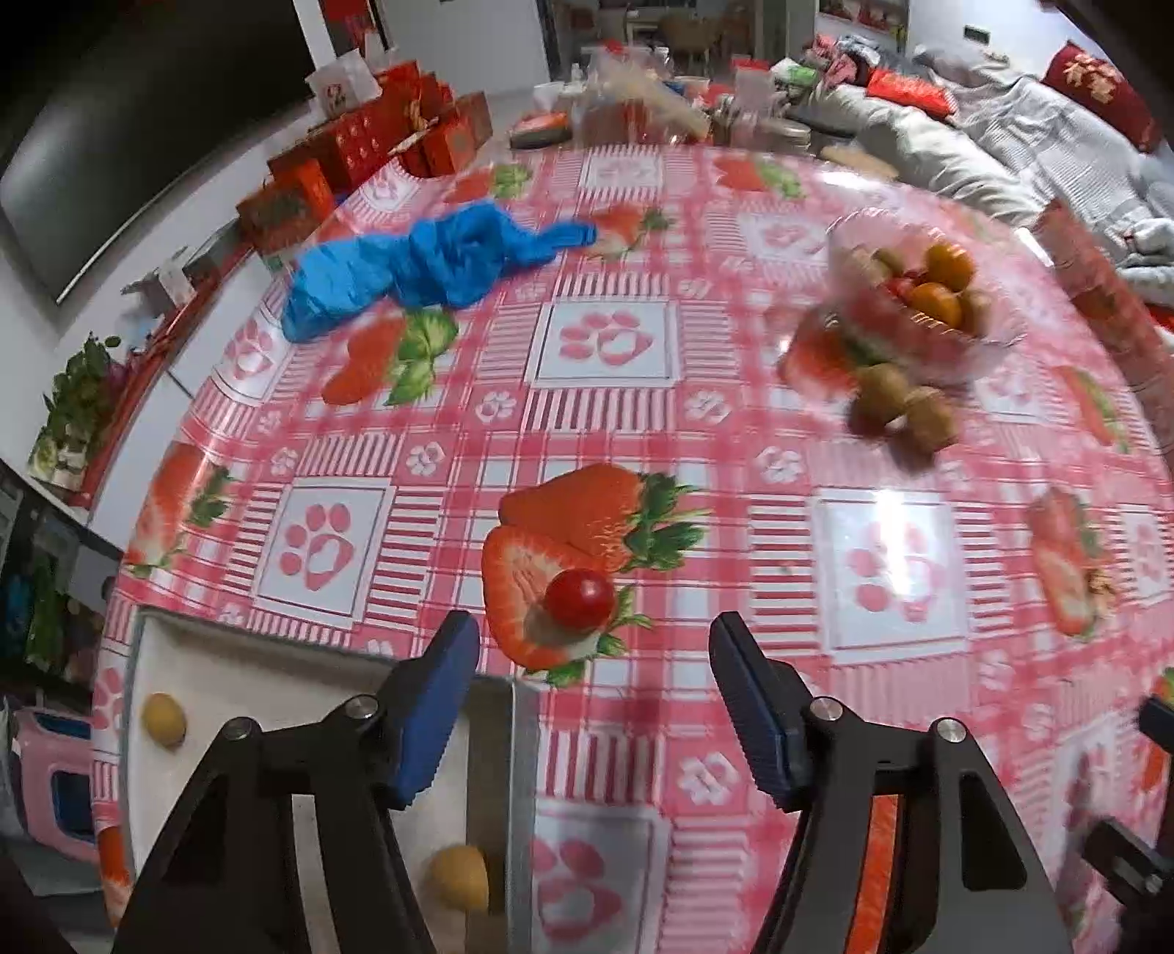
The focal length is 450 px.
> If a printed copy of the photo were rotated by 180 degrees twice, where would the white tray at (279, 696) be, right or left?
left
> Someone sees this photo reflected in a mirror. Which half, right or left, should they look at to find the part of the white tray at (279, 696)?
right
